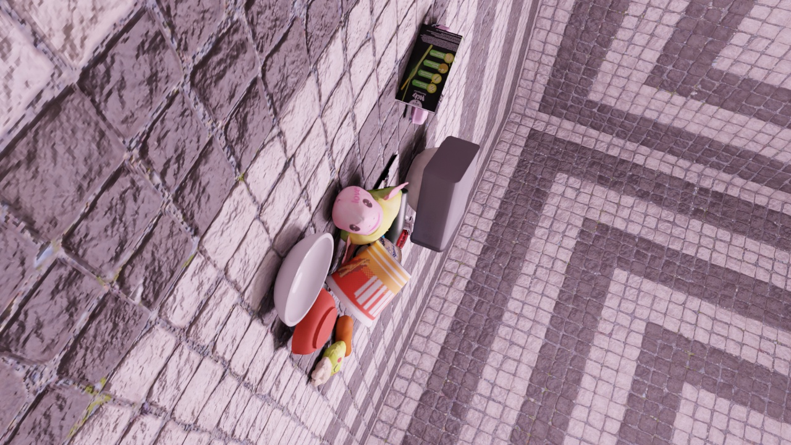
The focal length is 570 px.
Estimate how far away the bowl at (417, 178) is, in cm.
146.5
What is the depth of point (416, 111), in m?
1.143
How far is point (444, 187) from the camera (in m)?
1.358
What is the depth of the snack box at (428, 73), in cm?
106.6
